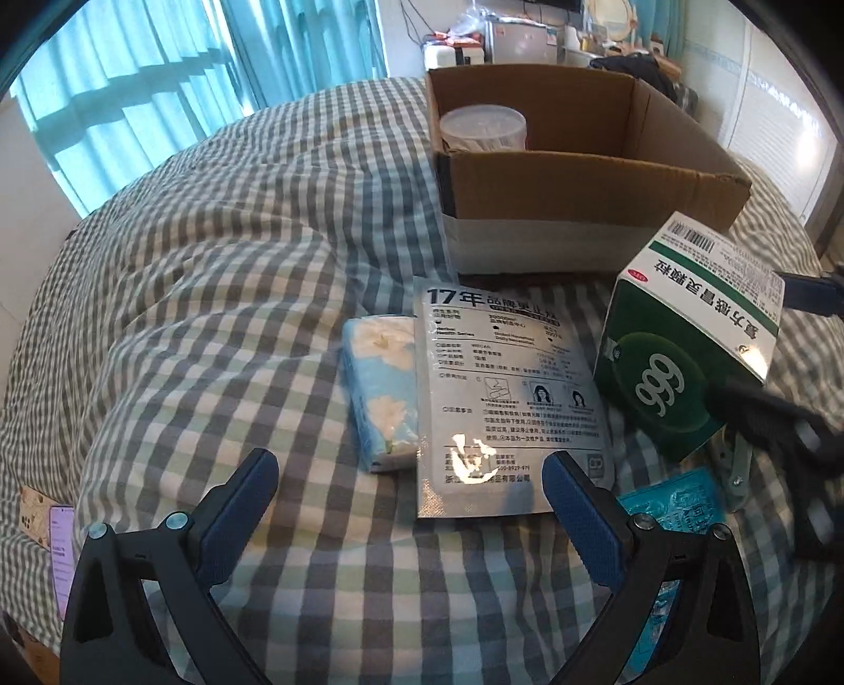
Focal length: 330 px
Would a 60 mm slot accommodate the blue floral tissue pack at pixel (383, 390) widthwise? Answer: Yes.
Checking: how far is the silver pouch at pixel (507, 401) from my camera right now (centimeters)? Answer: 14.2 cm.
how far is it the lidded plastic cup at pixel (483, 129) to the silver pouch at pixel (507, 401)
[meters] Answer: 0.171 m.
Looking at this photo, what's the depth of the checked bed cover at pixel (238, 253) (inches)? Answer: 8.0 in.
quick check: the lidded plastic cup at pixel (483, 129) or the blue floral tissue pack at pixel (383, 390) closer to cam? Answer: The blue floral tissue pack.
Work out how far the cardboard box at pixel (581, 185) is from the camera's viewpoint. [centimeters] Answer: 13.0 cm.
